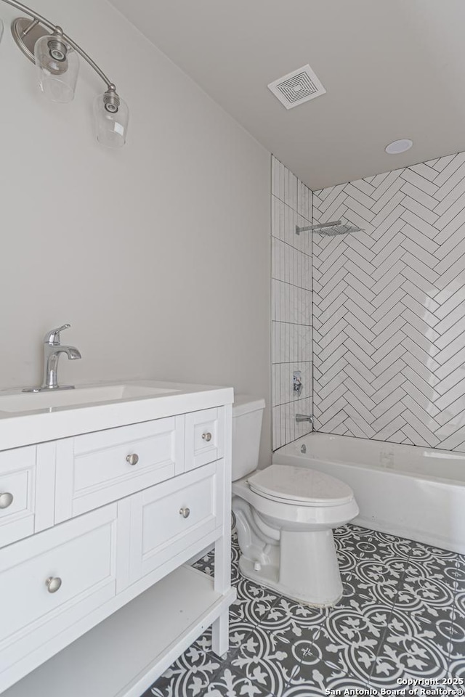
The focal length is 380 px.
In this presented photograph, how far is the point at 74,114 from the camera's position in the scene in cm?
133

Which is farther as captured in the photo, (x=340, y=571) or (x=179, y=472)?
(x=340, y=571)

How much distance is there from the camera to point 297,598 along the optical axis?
1.55 meters

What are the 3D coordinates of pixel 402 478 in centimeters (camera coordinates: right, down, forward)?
(94, 72, 207)

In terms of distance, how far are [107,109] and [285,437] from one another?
219cm

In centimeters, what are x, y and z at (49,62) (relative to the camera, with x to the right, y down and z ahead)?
(-53, -84, 110)

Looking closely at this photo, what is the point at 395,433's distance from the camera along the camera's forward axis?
2812mm

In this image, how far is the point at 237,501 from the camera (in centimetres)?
185

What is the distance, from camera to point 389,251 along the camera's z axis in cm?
285

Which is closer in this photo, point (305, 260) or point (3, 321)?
point (3, 321)

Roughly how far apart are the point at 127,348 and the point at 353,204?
93.3 inches

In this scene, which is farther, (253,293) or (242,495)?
(253,293)

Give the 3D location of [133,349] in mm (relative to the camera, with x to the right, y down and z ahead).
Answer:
(-407, 4, 1539)

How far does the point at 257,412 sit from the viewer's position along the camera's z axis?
194cm

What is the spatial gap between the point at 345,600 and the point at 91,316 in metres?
1.54

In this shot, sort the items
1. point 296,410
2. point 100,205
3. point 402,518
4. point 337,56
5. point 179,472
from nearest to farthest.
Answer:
point 179,472 < point 100,205 < point 337,56 < point 402,518 < point 296,410

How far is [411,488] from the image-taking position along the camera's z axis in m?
2.04

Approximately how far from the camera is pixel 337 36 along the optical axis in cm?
164

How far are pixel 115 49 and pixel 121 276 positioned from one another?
2.96ft

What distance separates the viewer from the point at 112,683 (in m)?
0.94

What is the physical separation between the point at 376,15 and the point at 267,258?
1310mm

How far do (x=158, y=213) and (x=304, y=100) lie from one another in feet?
3.64

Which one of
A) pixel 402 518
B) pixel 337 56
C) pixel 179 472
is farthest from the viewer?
pixel 402 518
